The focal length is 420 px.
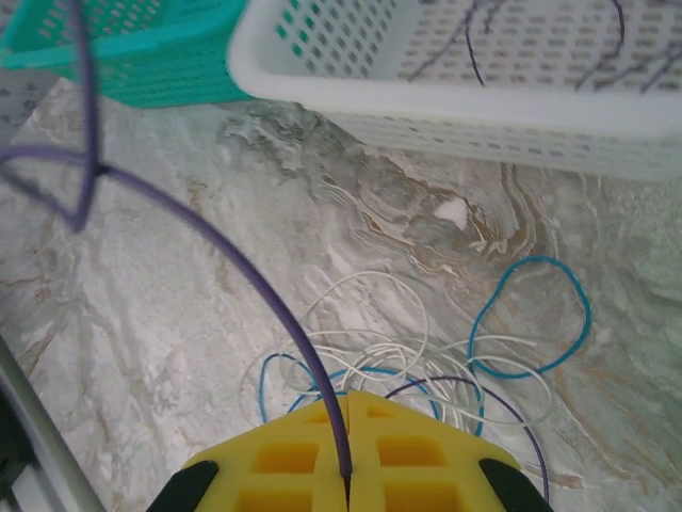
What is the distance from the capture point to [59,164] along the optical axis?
443 millimetres

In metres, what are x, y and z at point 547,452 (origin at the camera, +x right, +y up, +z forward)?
(0.098, -0.094, 0.198)

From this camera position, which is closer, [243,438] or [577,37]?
[243,438]

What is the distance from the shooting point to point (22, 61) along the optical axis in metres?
0.32

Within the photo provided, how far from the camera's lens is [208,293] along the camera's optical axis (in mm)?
307

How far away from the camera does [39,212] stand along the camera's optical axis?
42.5 cm

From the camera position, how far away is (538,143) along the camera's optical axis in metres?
0.20

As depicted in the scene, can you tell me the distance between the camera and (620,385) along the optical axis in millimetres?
196

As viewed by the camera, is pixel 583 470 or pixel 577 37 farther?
pixel 577 37

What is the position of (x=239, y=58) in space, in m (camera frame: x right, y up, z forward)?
(-0.054, 0.104, 0.217)

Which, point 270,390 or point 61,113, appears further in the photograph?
point 61,113

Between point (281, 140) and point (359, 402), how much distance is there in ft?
0.92

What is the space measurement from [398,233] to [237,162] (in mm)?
157

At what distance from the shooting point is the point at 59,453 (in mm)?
311

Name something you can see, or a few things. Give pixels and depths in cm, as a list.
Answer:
- white basket (553, 128): 14.3 cm

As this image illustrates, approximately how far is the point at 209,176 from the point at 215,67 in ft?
0.28

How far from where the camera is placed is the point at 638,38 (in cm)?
24.2

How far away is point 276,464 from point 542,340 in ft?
0.60
